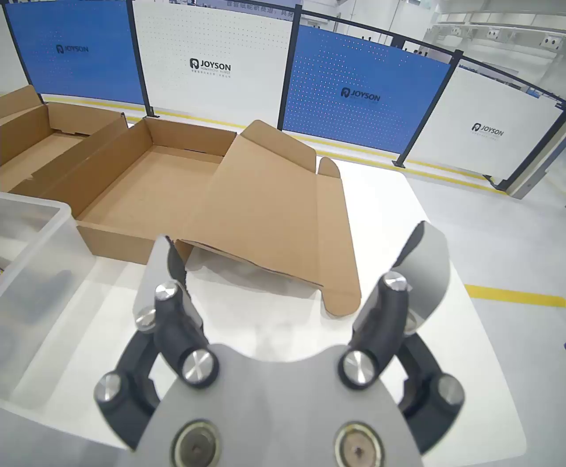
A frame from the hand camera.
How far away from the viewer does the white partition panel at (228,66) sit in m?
1.981 m from the camera.
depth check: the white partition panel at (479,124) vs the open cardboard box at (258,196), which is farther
The white partition panel lies farther out.
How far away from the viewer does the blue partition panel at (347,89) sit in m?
It's 2.030 m away.
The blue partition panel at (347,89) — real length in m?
1.406 m or so.
